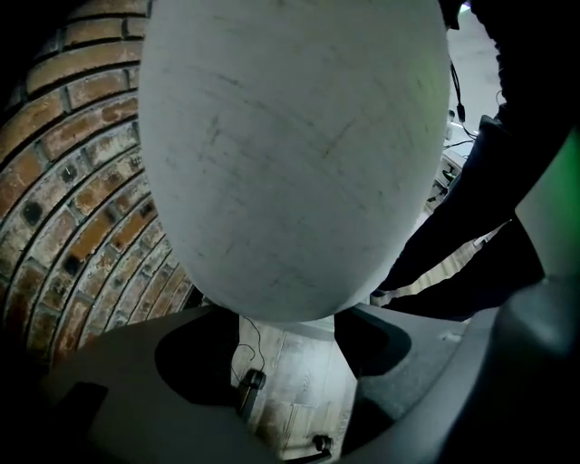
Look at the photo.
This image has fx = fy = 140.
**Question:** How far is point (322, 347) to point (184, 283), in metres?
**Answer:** 0.591 m.

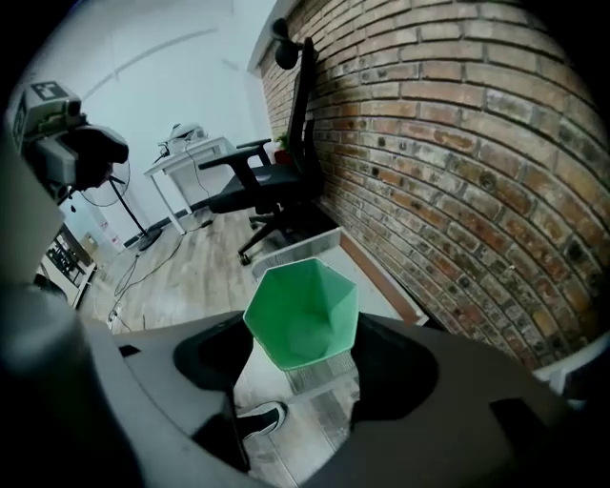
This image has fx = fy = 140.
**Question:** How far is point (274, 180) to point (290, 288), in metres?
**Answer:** 0.647 m.

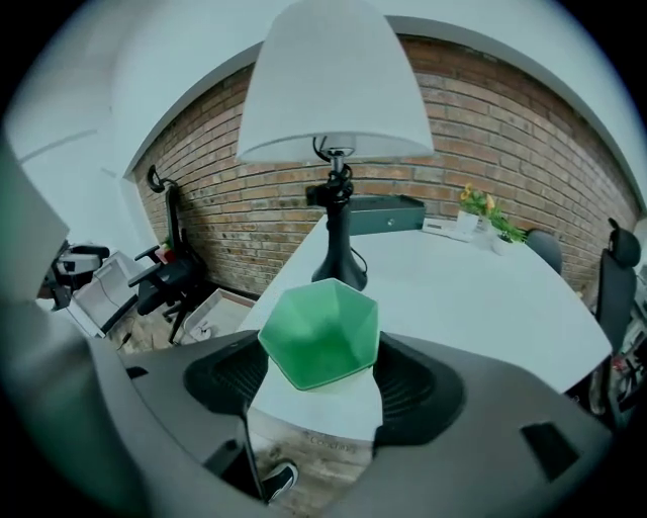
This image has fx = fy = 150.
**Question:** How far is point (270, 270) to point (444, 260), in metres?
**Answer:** 0.904 m.

